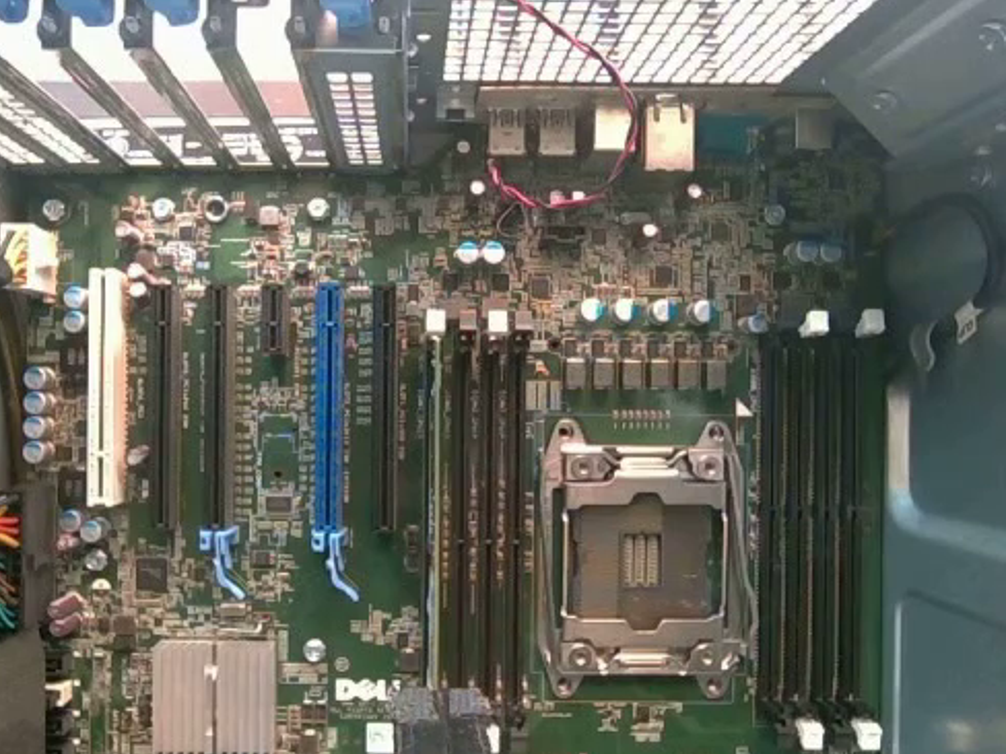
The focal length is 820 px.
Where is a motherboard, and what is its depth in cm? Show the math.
Pixel: (382, 439)
Opposite edges: (59, 484), (882, 493)
Size in the image = √((882 - 59)² + (493 - 484)²) = 823 px
Actual size ≈ 30.7 cm
Distance from the camera = focal length · actual size / size in the image = 820 · 30.7 / 823 = 30.6 cm
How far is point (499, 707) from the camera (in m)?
0.299
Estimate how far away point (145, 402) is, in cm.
30.5
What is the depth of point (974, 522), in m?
0.260
